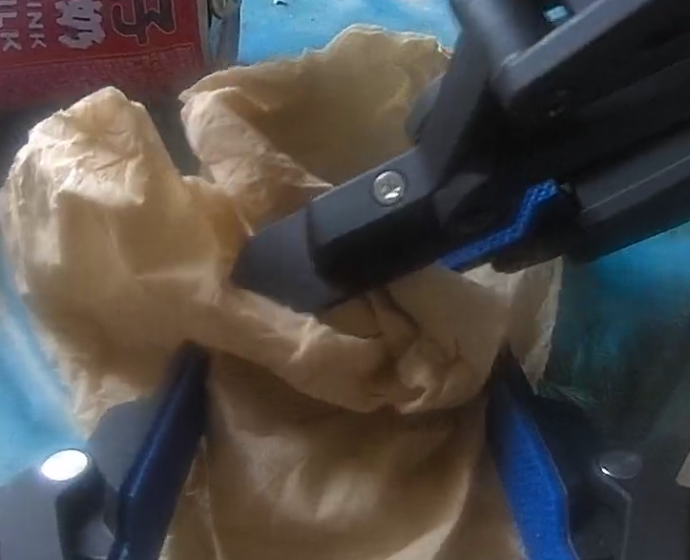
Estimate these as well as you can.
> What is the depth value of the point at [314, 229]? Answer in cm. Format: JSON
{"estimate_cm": 9.5}
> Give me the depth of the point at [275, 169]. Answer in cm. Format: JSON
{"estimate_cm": 11.1}
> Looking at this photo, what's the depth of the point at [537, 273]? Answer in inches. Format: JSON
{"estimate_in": 4.8}
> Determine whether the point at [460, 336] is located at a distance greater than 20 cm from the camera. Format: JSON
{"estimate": false}
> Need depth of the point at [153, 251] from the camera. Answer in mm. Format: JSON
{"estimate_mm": 104}
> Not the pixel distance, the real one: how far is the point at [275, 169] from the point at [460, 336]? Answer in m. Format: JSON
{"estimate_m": 0.047}
